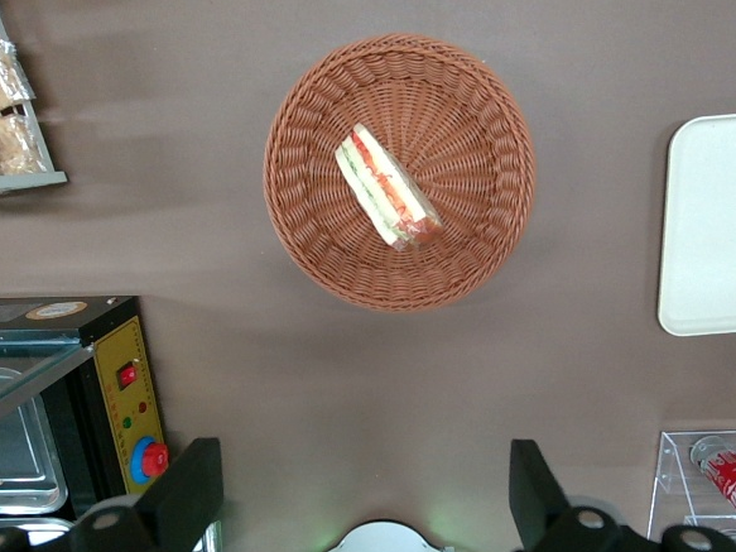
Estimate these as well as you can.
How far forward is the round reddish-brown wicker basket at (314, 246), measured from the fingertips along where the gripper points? Approximately 42.4 cm.
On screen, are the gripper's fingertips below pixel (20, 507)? No.
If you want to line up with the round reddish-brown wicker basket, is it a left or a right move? The round reddish-brown wicker basket? left.
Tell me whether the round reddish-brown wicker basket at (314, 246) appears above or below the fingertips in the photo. In the photo, the round reddish-brown wicker basket at (314, 246) is above the fingertips.
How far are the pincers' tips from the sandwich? 35.9 cm from the fingertips.
